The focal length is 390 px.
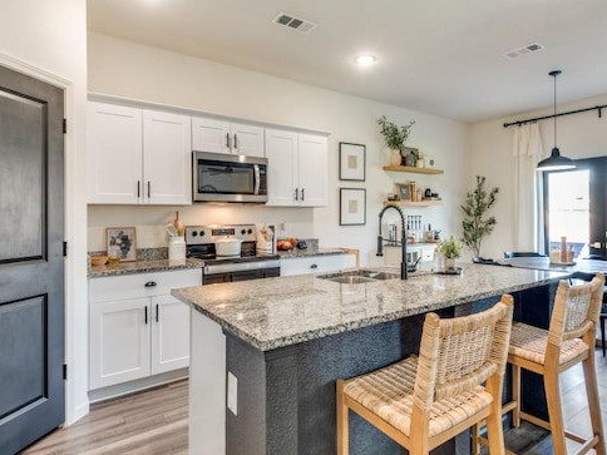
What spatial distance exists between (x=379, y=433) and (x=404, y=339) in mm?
435

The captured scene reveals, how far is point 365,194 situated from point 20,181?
371 cm

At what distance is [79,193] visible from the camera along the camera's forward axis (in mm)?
2785

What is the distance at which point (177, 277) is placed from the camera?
3213 mm

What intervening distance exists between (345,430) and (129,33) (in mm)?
3547

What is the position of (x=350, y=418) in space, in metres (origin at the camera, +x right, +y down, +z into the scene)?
(0.21, 0.83, 1.68)

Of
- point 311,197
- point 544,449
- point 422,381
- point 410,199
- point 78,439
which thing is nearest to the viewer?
point 422,381

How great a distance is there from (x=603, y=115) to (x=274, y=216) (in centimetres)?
449

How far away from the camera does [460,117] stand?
5.93 meters

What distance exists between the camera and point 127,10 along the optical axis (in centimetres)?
306

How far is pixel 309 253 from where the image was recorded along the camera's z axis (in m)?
3.99

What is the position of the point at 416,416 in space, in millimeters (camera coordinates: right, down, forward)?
(370, 611, 1225)

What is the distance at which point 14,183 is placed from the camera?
2.37 meters

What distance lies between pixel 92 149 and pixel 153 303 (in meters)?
1.29

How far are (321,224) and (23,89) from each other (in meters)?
3.12

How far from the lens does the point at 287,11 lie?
9.76 feet

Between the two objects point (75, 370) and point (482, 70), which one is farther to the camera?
point (482, 70)

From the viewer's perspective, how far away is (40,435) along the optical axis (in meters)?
2.52

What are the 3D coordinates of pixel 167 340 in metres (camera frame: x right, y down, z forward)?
(-1.07, 0.90, 3.19)

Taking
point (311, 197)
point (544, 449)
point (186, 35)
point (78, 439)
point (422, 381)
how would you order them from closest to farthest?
point (422, 381) < point (544, 449) < point (78, 439) < point (186, 35) < point (311, 197)

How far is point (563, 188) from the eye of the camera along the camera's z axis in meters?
5.23

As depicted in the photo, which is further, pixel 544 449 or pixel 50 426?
pixel 50 426
